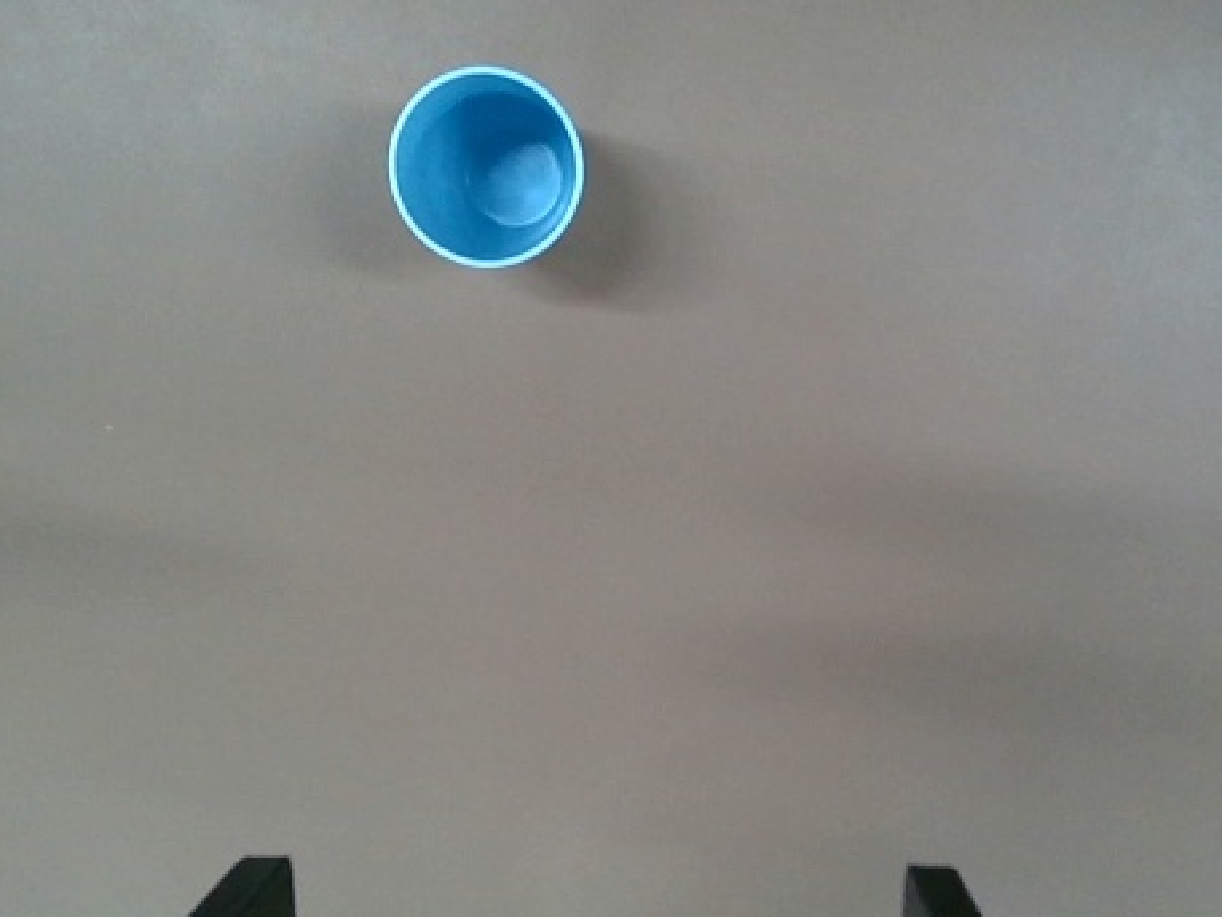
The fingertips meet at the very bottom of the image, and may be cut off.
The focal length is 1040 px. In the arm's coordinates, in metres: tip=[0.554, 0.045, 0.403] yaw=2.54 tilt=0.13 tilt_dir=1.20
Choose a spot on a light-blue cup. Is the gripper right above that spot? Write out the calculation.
Light-blue cup: pixel (489, 167)
Spot straight below the gripper: (625, 434)
Gap right in the image ≈ -0.065 m
Gap up in the image ≈ 0.137 m
Image right, in the arm's axes = (cos(yaw), sin(yaw)) = (cos(2.54), sin(2.54)) = (-0.824, 0.566)
Image up, in the arm's axes = (-sin(yaw), cos(yaw)) = (-0.566, -0.824)
Move = gap right * image right + gap up * image up = -0.065 * (-0.824, 0.566) + 0.137 * (-0.566, -0.824) = (-0.024, -0.150) m
New position = tip + move = (0.554, 0.045) + (-0.024, -0.150) = (0.530, -0.105) m
Distance to move = sqrt((-0.024)^2 + (-0.150)^2) = 0.152 m
Lined up (within 0.02 m)? 0.152 >= 0.02, so no
